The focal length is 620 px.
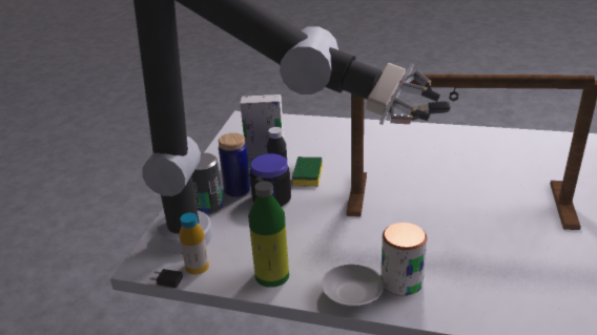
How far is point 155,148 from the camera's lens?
1125 millimetres

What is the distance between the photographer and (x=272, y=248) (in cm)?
107.9

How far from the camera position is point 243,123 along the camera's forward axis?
1424 mm

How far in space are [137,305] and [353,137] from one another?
146.3 cm

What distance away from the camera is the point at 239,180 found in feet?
4.442

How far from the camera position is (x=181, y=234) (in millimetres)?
1127

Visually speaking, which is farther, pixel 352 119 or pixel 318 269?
pixel 352 119

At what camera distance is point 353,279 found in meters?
1.126

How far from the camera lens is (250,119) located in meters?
1.417

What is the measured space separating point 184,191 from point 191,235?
0.321 ft

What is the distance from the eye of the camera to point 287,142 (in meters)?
1.584

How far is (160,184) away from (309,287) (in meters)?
0.335

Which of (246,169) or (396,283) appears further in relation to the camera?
(246,169)

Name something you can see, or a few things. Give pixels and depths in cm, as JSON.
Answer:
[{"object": "can", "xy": [403, 258], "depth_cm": 104.7}, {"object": "sponge", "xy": [307, 171], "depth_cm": 141.1}, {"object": "jar", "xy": [234, 164], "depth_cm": 133.1}]

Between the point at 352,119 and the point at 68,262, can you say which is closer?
the point at 352,119

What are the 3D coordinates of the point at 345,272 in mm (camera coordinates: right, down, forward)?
(84, 191, 1130)

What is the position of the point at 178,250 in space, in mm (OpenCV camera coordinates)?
(-238, 165, 1209)

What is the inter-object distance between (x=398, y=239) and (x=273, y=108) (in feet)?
1.595
